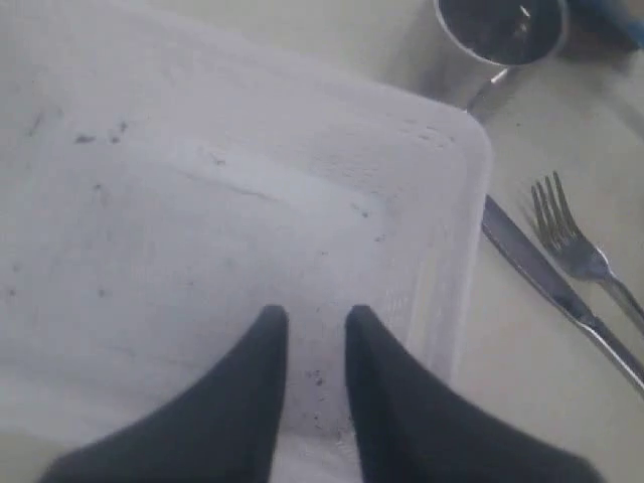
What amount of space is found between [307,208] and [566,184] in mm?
169

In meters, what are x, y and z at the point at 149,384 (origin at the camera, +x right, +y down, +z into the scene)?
(-0.086, 0.083, 0.251)

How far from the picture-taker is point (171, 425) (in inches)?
2.57

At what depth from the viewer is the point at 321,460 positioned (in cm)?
25.0

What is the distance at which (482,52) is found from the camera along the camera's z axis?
27.6cm

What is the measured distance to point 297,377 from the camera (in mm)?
261

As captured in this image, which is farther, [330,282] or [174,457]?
[330,282]

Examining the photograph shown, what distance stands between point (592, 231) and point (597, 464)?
0.133 m

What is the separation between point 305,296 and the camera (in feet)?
0.904

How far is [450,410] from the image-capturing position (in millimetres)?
72

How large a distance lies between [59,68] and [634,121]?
0.368 meters

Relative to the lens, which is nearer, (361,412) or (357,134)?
(361,412)

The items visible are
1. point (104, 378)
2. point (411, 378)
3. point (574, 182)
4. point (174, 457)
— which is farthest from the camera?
point (574, 182)

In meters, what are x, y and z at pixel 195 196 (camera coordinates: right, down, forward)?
(-0.072, -0.013, 0.286)

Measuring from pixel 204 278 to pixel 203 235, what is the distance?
0.079 ft

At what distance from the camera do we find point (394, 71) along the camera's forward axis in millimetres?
332

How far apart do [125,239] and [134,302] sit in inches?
1.38

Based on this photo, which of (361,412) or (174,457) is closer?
(174,457)

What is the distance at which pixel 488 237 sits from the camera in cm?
30.0

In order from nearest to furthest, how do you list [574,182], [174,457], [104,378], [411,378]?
[174,457], [411,378], [104,378], [574,182]

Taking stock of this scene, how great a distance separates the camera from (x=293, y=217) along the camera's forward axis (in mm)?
290

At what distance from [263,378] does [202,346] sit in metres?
0.191

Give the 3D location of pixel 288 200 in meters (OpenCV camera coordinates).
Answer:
(-0.019, -0.011, 0.293)
